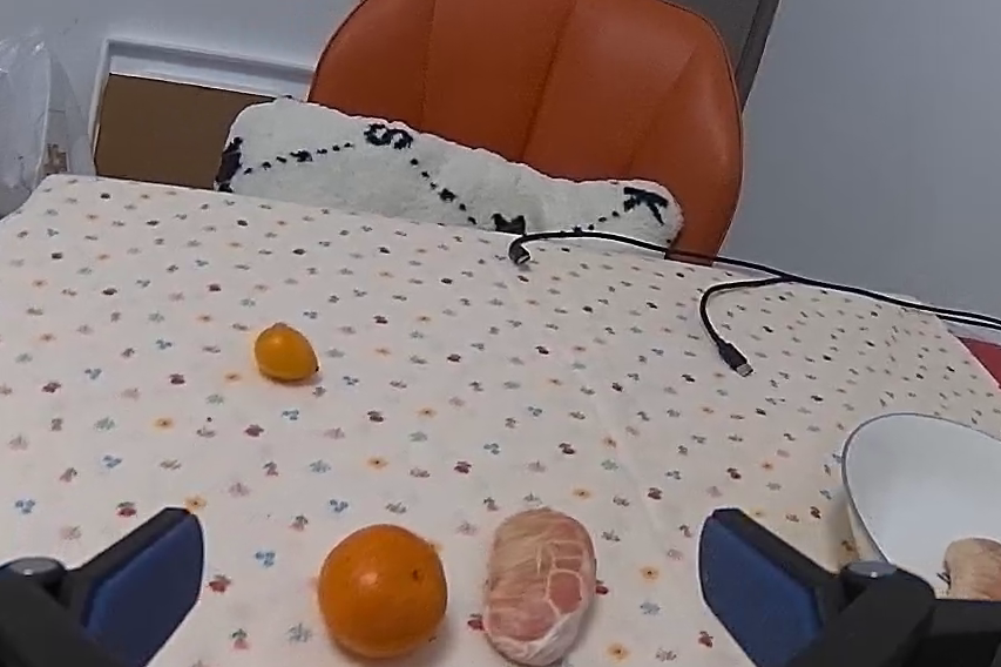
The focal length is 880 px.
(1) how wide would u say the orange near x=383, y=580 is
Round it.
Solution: The orange near x=383, y=580 is roughly 4 cm across.
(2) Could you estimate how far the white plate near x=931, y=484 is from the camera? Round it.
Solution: The camera sees the white plate near x=931, y=484 at a depth of 41 cm.
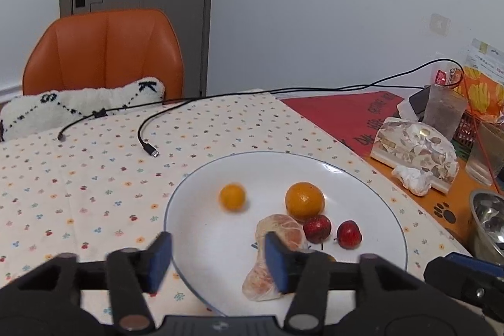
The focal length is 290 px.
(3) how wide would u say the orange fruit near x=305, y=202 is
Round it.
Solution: The orange fruit near x=305, y=202 is roughly 4 cm across.
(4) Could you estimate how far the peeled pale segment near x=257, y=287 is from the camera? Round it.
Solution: The camera sees the peeled pale segment near x=257, y=287 at a depth of 19 cm.
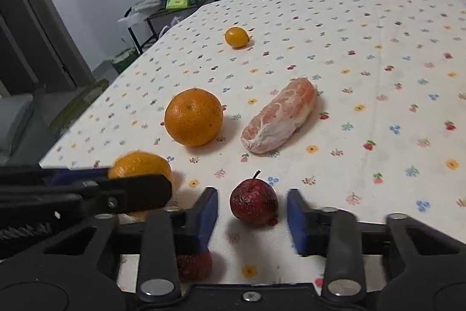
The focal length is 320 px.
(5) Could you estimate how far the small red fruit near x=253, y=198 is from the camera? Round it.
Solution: The camera sees the small red fruit near x=253, y=198 at a depth of 16 cm.
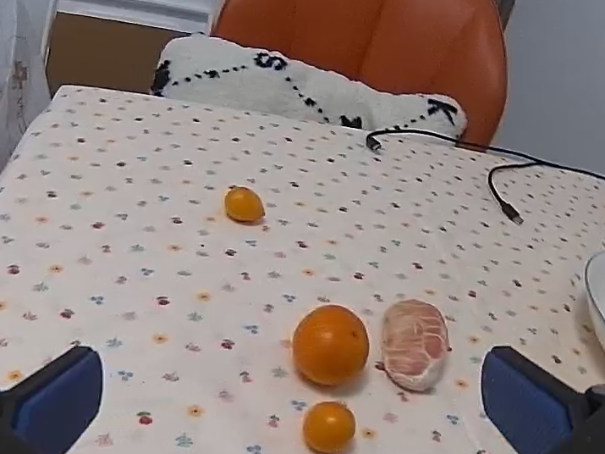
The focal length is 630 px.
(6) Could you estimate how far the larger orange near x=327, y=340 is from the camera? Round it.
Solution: The camera sees the larger orange near x=327, y=340 at a depth of 31 cm.
